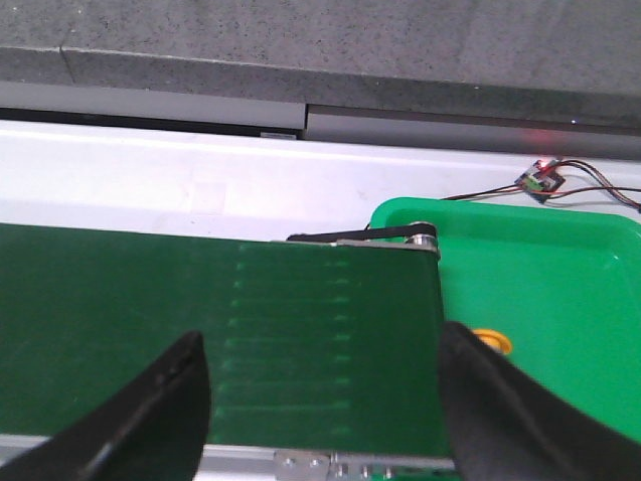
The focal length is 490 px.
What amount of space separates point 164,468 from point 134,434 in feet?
0.050

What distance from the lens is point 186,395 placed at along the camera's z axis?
9.6 centimetres

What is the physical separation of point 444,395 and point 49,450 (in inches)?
2.99

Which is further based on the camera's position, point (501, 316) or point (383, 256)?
point (501, 316)

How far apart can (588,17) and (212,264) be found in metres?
0.488

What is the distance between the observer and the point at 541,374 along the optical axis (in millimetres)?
399

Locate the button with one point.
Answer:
(492,343)

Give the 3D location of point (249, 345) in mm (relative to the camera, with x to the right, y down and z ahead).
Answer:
(-47, 69, 326)

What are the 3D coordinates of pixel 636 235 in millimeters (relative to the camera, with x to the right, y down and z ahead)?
(284, -4, 451)

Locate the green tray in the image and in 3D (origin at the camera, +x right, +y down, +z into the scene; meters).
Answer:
[563, 281], at (0.218, 0.036, 0.451)

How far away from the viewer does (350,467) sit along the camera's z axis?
0.970 ft

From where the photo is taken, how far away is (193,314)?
1.101 ft

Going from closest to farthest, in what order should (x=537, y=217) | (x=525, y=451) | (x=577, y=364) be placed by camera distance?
1. (x=525, y=451)
2. (x=577, y=364)
3. (x=537, y=217)

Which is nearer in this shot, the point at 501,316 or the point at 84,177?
the point at 501,316

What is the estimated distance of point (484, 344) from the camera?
0.100 m

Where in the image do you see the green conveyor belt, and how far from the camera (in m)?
(201, 320), 0.334 m

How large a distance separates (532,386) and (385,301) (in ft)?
0.881

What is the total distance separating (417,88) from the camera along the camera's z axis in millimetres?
465

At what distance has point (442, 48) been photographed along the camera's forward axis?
1.602 ft

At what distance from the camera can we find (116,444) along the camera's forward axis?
7.0cm
